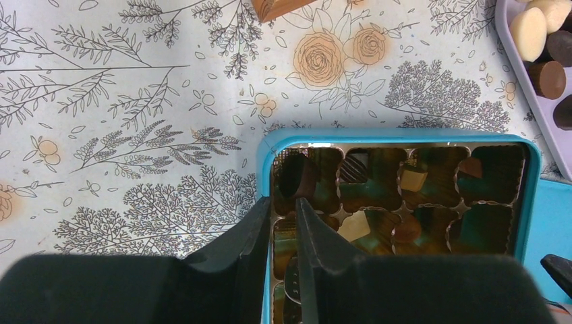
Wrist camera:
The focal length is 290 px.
[request] In a selfie-style mirrored version of this photo, is the flowery table cover located at [152, 84] on the left side?
[reply] no
[request] When the flowery table cover located at [152, 84] is dragged toward the photo's centre, which side of it leads, left or right?
[reply] right
[request] Dragging the lilac tray located at [554, 135] to the left in the image: toward the centre or away from the centre?
[reply] toward the centre
[request] To centre the lilac tray located at [554, 135], which direction would be counterproductive to pan, right or left?
[reply] left
